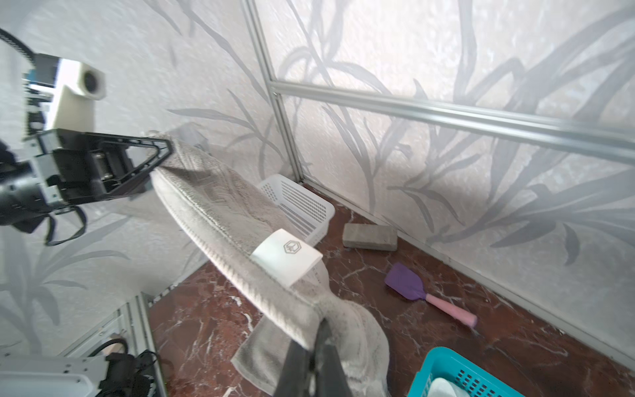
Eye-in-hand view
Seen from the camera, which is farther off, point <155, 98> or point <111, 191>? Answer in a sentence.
It would be point <155, 98>.
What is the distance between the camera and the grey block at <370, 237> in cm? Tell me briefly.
About 68.4 centimetres from the camera.
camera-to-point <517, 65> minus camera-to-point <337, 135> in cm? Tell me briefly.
-39.3 centimetres, approximately.
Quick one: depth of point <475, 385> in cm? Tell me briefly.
Depth: 38.6 centimetres.
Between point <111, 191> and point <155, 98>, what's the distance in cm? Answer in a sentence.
They're about 49.8 centimetres apart.
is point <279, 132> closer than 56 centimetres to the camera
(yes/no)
No.
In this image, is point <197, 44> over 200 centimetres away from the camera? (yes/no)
No.
